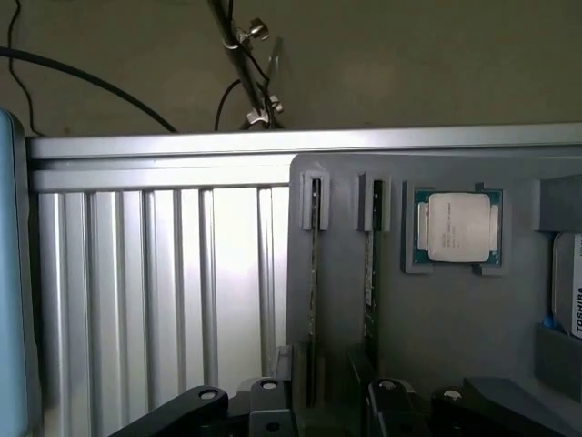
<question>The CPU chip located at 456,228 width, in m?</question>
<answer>Roughly 0.051 meters.</answer>
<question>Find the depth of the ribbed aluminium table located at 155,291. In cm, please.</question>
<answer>24.7 centimeters.</answer>
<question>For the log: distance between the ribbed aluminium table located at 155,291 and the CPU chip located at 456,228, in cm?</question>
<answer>It comes to 20.2 centimeters.</answer>
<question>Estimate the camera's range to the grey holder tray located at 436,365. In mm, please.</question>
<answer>Depth: 231 millimeters.</answer>
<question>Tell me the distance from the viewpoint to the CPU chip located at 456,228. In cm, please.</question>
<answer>Roughly 21.7 centimeters.</answer>
